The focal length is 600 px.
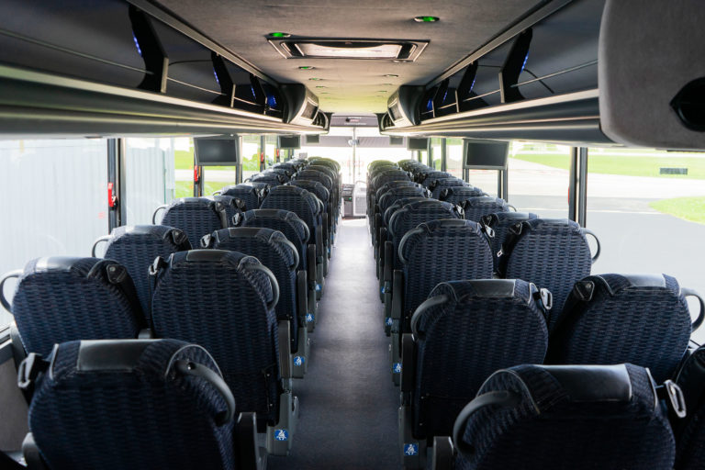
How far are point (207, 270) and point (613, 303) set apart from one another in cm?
184

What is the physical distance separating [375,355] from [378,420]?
4.66ft

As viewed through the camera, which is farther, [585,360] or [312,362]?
[312,362]

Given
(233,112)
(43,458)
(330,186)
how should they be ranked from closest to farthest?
(43,458)
(233,112)
(330,186)

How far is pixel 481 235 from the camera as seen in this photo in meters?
4.05

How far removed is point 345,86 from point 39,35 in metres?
6.16

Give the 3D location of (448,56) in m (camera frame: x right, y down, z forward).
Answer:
(0.94, -1.74, 5.87)

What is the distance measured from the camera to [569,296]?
9.27 feet

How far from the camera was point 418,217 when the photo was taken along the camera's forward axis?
5.42m

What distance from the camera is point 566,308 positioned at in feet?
9.30

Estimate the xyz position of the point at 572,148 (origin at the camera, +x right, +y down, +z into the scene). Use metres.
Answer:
(2.51, -0.99, 6.86)

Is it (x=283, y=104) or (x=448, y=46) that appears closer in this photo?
(x=448, y=46)

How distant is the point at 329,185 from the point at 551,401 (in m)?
9.98

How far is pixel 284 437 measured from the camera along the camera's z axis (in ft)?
12.7

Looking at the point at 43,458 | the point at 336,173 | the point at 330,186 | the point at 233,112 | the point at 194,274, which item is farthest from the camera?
the point at 336,173

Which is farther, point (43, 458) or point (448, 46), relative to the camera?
point (448, 46)

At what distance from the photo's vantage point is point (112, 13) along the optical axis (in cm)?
386

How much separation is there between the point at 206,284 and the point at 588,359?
1823 mm

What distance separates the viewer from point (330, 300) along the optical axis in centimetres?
792

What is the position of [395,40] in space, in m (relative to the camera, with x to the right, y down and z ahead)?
(0.34, -1.56, 4.84)

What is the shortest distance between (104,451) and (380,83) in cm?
765

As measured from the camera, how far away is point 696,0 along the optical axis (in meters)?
0.70

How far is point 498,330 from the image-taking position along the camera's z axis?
8.41ft
